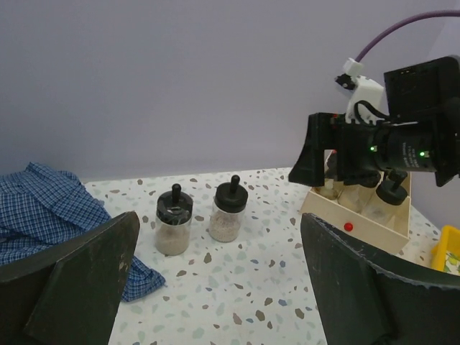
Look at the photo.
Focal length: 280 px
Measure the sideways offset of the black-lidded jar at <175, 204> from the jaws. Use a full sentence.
The lateral shift required before the jaws line up with the black-lidded jar at <175, 204> is 9.1 cm left.
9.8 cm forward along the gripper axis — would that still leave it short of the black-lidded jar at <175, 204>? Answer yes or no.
yes
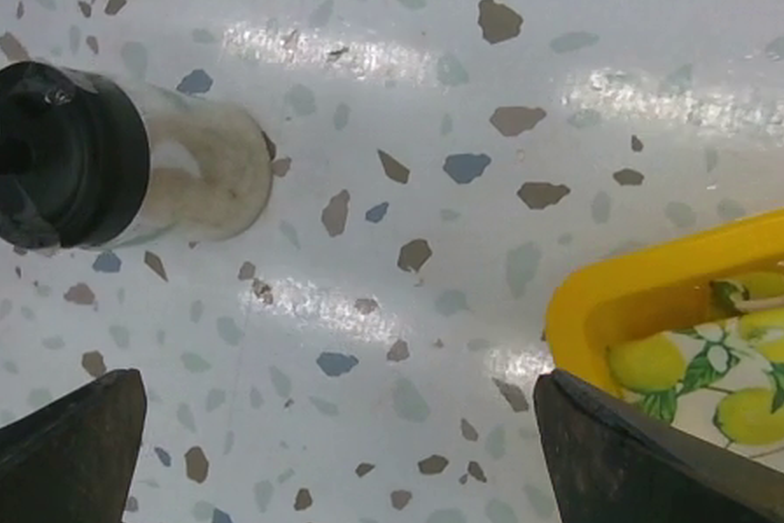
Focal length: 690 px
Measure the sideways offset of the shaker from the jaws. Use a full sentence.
The lateral shift required before the jaws line up with the shaker is 7.8 cm left.
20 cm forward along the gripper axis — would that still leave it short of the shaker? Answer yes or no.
no
